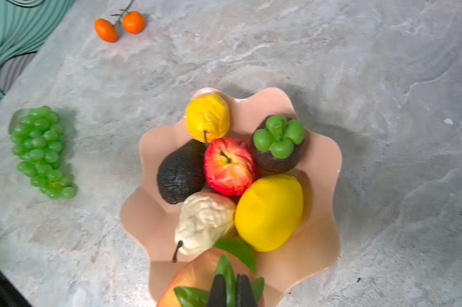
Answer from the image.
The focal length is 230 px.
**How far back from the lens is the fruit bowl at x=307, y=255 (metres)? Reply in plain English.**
In this image, the depth of the fruit bowl at x=307, y=255 is roughly 0.224 metres.

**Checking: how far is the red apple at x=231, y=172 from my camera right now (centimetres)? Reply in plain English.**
Along the camera's viewing axis, the red apple at x=231, y=172 is 24.8 centimetres out.

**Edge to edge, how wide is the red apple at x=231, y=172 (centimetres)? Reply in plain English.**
To fit around the red apple at x=231, y=172, the fingers should spread 5.7 centimetres.

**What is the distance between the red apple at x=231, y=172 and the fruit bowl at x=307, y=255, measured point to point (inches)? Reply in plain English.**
The straight-line distance between the red apple at x=231, y=172 and the fruit bowl at x=307, y=255 is 4.2 inches.

